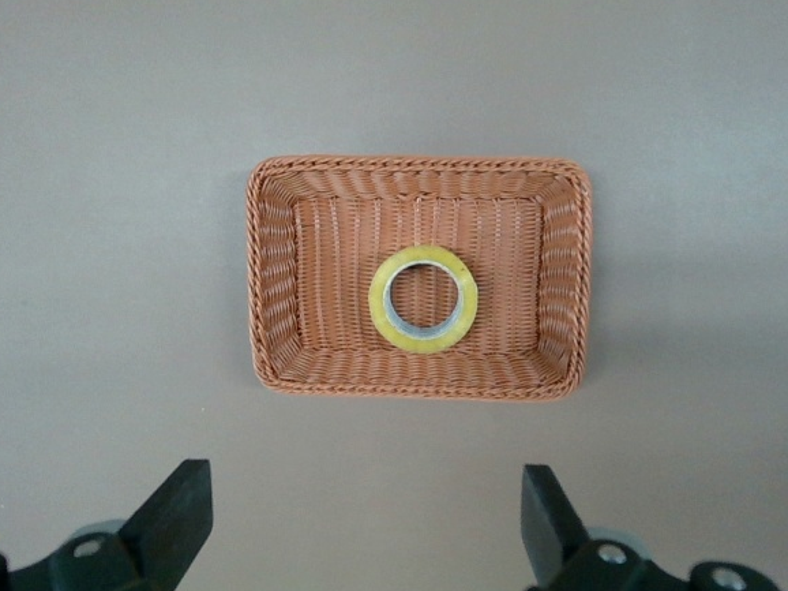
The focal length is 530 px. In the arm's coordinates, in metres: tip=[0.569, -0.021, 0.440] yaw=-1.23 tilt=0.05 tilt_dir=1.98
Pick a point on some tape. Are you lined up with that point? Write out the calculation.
Tape: pixel (413, 339)
Going straight down, the gripper lands at: (412, 313)
Offset right in the image ~ 0.002 m
Offset up in the image ~ -0.021 m
Image right, in the arm's axes = (cos(yaw), sin(yaw)) = (cos(-1.23), sin(-1.23)) = (0.334, -0.942)
Image up, in the arm's axes = (-sin(yaw), cos(yaw)) = (0.942, 0.334)
Move = offset right * image right + offset up * image up = 0.002 * (0.334, -0.942) + (-0.021) * (0.942, 0.334) = (-0.019, -0.009) m
Target = tip + move = (0.569, -0.021) + (-0.019, -0.009) = (0.550, -0.030) m
Distance to move = sqrt((-0.019)**2 + (-0.009)**2) = 0.021 m
Lined up (within 0.02 m)? 0.021 >= 0.02, so no
